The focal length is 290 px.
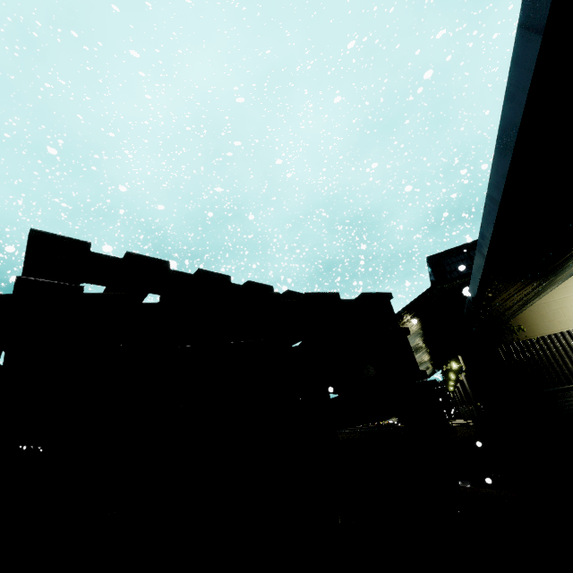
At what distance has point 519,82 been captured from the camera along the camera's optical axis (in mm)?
1845

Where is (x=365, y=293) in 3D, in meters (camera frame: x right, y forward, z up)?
(0.38, 1.38, -0.03)

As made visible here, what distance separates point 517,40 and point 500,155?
0.89m

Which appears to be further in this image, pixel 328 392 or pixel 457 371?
pixel 457 371

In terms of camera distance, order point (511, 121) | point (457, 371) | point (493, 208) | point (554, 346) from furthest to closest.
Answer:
point (457, 371) > point (554, 346) > point (493, 208) > point (511, 121)

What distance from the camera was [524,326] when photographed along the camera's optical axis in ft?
30.6

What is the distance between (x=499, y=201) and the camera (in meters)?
2.79

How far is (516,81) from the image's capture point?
73.2 inches

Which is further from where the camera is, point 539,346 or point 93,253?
point 539,346

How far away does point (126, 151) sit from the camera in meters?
7.42

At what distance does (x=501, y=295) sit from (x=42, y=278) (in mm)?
6943

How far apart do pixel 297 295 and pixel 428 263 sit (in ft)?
48.1

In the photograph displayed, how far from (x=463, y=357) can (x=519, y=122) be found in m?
9.41

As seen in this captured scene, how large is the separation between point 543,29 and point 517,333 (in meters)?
10.3

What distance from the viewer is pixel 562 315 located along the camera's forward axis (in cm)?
898

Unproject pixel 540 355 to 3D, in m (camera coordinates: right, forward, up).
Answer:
(7.87, 8.88, -2.15)

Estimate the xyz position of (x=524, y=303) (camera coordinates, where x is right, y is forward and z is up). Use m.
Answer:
(6.73, 8.11, -0.47)

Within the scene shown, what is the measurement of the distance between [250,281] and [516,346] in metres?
11.0

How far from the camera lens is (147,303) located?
3.34ft

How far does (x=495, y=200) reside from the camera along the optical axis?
2830 millimetres

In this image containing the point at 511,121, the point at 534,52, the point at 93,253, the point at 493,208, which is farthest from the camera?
the point at 493,208

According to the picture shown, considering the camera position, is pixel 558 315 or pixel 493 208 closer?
pixel 493 208

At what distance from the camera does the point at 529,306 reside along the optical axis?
934 centimetres
